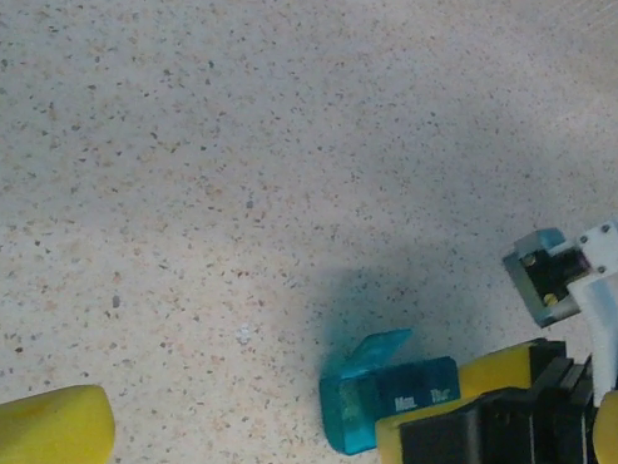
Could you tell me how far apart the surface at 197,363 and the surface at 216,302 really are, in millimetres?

About 31 mm.

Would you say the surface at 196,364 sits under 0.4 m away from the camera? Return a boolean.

True

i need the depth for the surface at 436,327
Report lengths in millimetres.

About 318 mm.

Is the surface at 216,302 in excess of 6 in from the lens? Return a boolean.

True

